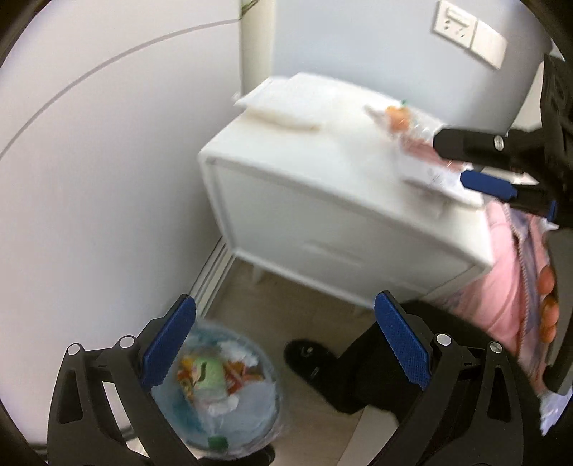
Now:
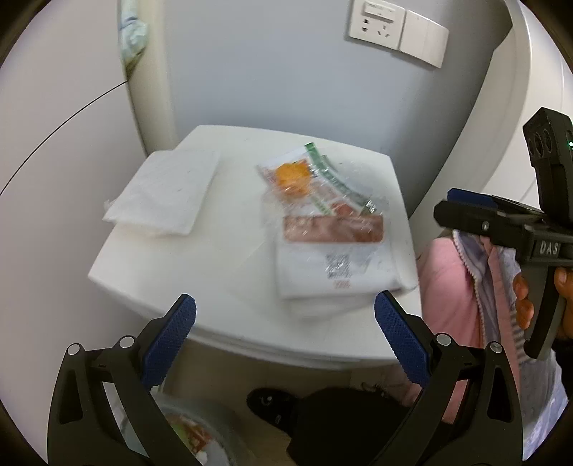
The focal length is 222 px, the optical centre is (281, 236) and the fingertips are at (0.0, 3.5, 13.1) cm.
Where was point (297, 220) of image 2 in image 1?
[409, 141]
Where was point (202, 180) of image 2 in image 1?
[326, 100]
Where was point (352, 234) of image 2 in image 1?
[444, 161]
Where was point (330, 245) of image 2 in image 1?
[431, 164]
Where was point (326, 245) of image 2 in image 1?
[428, 163]
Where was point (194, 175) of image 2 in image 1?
[319, 95]
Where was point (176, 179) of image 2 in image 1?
[303, 94]
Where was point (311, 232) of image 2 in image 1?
[418, 152]
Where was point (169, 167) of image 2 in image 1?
[294, 86]
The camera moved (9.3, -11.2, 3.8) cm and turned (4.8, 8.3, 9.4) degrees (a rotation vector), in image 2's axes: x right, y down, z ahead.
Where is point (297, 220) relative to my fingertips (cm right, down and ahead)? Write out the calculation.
Match in image 1: (409, 141)
Lens distortion: too large to triangulate
Depth by eye: about 24.9 cm
Right of the camera = (x - centre x) * depth / focal length = (297 - 281) * 24.9 / 222 = 1.8 cm
Down from the camera = (y - centre y) * depth / focal length = (220 - 236) * 24.9 / 222 = -1.8 cm
Offset = (right, down, depth) - fingertips = (1.8, -1.8, 24.9) - (0.0, 3.5, 13.1) = (1.8, -5.3, 11.8) cm
Between the fingers? no
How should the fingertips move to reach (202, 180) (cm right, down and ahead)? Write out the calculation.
Match in image 1: (326, 100)
Lens distortion: too large to triangulate
Depth by eye: about 26.8 cm
Right of the camera: about -10.3 cm
Down from the camera: about -7.3 cm
Offset = (right, down, depth) - fingertips = (-10.3, -7.3, 26.8) - (0.0, 3.5, 13.1) = (-10.3, -10.8, 13.7) cm
Between the fingers? no
